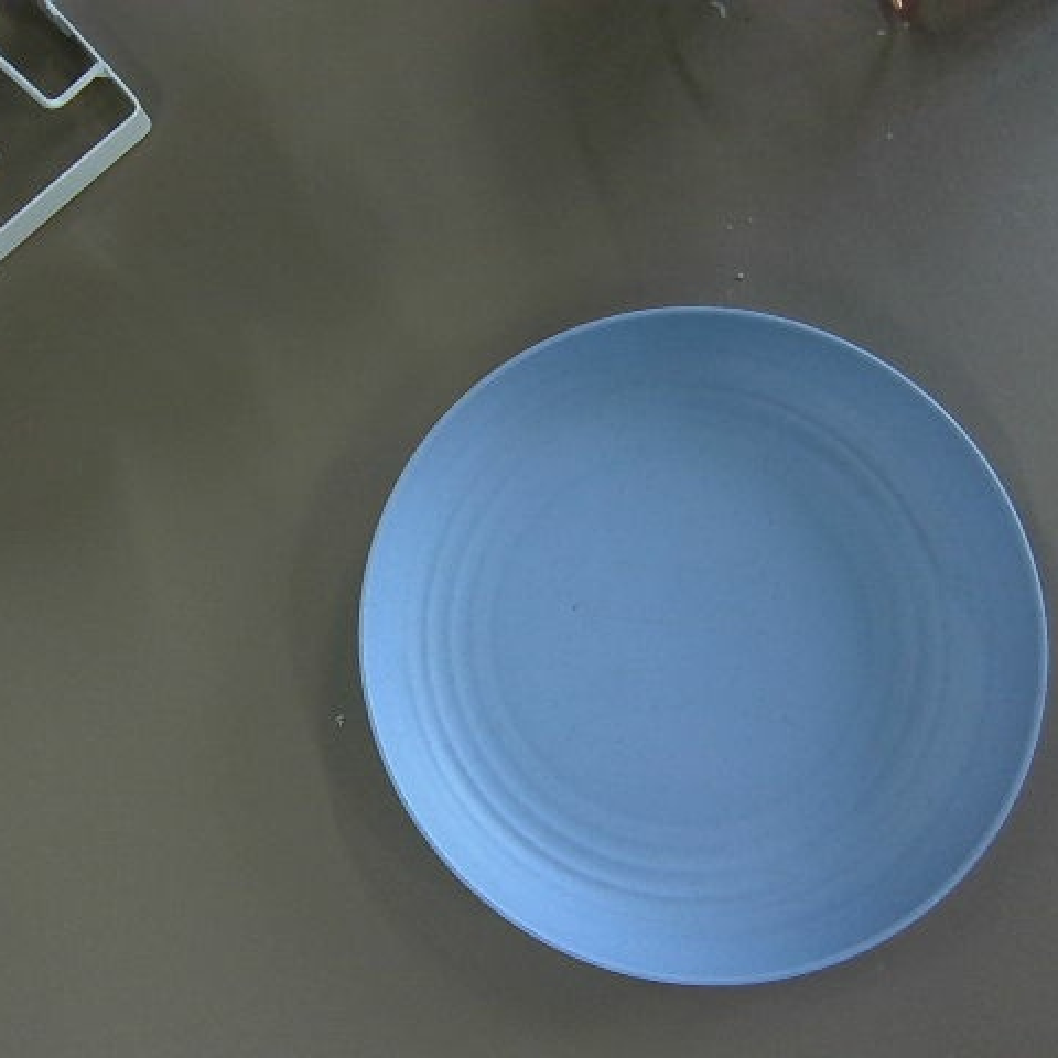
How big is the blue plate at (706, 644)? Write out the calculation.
Real size ≈ 22.8 cm
Edge pixels: (360, 646), (1048, 646)
Apparent size = 1048 - 360 = 688 px
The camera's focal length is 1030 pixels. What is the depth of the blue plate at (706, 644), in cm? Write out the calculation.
Depth = focal length × real size / apparent size = 1030 × 22.8 / 688 = 34.1 cm
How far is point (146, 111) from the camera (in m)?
0.41
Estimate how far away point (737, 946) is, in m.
0.34
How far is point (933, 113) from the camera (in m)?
0.38
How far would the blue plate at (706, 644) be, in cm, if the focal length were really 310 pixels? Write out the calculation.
Depth = focal length × real size / apparent size = 310 × 22.8 / 688 = 10.3 cm
